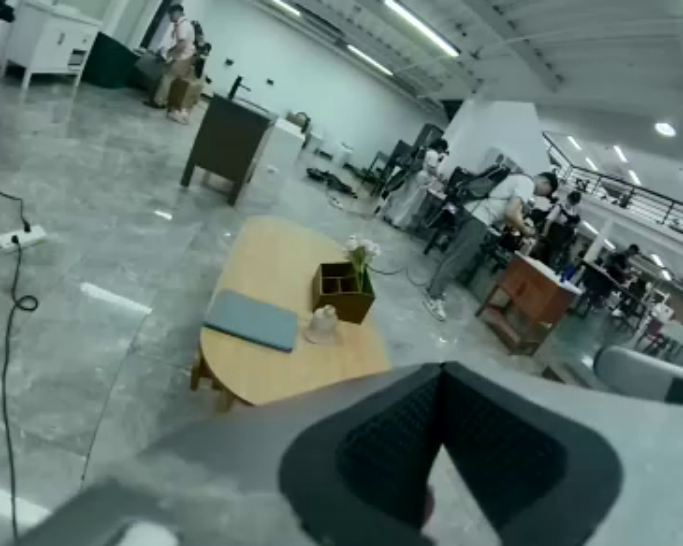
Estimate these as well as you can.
### Depth to the spot at pixel column 261, row 131, please. (Unit: feet) Roughly is fine. Just the number.
6

### Which sits further from the lens, the spot at pixel column 440, row 28 or the spot at pixel column 365, row 85?
spot at pixel column 365, row 85

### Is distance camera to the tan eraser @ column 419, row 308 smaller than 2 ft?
no tan eraser in this image

### Does this frame include the container?
yes

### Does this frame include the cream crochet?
no

